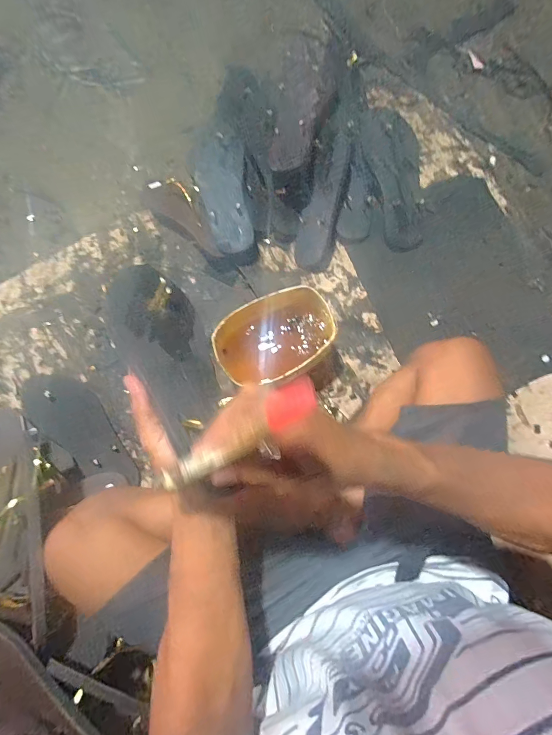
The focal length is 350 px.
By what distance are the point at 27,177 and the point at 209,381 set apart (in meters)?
0.746

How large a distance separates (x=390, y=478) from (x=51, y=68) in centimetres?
113.8

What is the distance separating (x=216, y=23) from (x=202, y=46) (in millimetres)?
61

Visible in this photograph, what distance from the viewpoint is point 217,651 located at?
30.3 centimetres

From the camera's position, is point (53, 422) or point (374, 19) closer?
point (53, 422)

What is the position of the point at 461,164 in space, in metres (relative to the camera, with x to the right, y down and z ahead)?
(0.368, -0.403, 0.693)

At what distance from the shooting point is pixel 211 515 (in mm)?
325

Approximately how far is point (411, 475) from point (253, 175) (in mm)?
596

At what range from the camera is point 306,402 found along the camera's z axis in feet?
0.903

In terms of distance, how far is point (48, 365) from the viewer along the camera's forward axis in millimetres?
666

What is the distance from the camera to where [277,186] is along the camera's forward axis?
2.150ft

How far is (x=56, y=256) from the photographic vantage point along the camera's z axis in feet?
2.344

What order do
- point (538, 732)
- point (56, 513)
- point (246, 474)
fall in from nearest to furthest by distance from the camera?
point (538, 732), point (246, 474), point (56, 513)

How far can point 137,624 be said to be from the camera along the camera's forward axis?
0.473 metres

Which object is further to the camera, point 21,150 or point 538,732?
point 21,150

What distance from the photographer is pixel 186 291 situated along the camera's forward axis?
2.255 ft

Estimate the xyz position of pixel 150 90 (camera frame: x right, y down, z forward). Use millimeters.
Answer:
(-288, -638, 804)

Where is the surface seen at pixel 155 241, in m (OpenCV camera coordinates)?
(-0.245, -0.257, 0.712)

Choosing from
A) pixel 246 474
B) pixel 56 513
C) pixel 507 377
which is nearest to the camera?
pixel 246 474

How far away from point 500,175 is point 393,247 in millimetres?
269

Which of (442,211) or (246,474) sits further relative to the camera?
(442,211)

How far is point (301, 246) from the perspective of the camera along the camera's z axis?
677 millimetres

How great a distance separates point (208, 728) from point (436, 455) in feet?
0.958
